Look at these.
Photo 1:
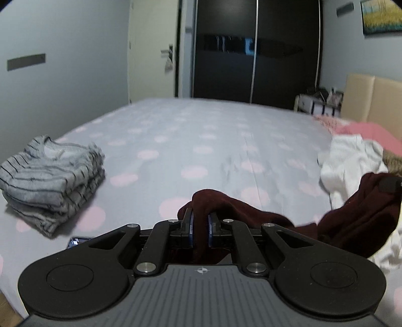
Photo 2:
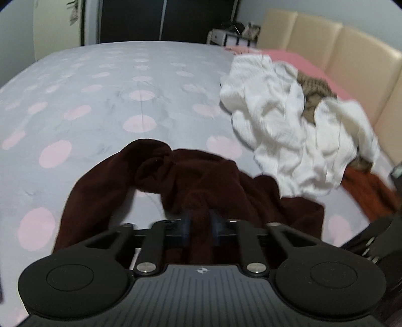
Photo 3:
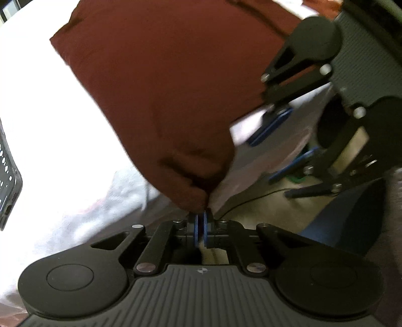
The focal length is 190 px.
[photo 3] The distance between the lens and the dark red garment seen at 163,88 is 19.6 centimeters.
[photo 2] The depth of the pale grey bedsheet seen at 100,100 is 41.4 centimeters.
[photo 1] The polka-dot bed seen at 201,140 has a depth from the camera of 70.1 centimeters.
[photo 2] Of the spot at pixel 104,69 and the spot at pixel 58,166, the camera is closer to the spot at pixel 58,166.
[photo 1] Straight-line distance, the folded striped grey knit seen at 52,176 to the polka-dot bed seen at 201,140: 52.5 centimeters.
